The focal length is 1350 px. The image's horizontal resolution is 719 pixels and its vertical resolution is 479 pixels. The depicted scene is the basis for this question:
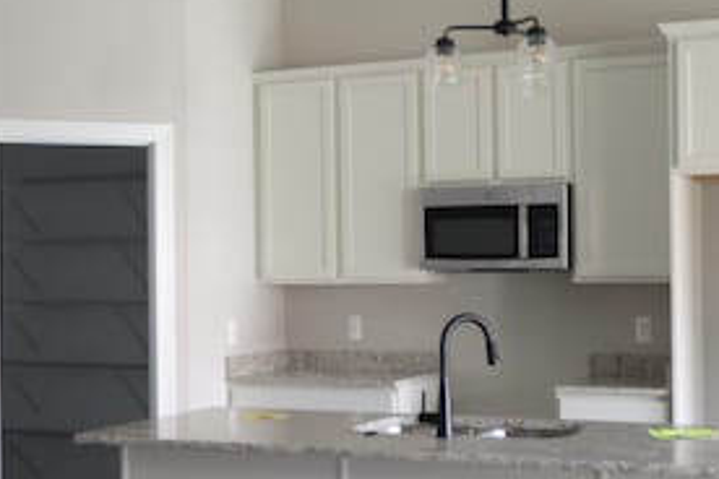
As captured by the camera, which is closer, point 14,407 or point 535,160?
point 535,160

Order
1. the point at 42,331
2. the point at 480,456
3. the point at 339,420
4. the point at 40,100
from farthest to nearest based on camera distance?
the point at 42,331
the point at 40,100
the point at 339,420
the point at 480,456

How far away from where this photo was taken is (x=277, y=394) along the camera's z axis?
6112mm

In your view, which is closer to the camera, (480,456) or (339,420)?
(480,456)

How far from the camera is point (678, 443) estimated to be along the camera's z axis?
382 centimetres

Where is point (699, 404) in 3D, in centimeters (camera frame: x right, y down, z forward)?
(144, 70, 570)

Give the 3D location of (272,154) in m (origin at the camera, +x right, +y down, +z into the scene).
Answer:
(-0.41, -0.40, 6.40)

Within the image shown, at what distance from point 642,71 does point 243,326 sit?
2176 mm

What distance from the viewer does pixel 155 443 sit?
4134 mm

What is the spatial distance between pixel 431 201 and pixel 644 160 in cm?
97

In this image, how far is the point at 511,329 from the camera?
6222 mm

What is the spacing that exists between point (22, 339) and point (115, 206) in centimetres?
91

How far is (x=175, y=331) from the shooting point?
5.84m

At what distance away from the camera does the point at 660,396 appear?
18.0 feet

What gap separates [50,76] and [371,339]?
1.99 metres

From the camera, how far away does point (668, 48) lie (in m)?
5.43

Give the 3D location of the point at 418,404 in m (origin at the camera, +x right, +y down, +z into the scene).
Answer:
(0.27, 0.76, 6.19)

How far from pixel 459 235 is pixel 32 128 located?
186 cm

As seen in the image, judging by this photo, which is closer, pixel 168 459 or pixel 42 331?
pixel 168 459

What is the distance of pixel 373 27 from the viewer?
6537mm

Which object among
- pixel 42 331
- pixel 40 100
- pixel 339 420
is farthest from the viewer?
pixel 42 331

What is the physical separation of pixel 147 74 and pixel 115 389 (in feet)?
6.72

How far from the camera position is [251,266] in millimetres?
6415
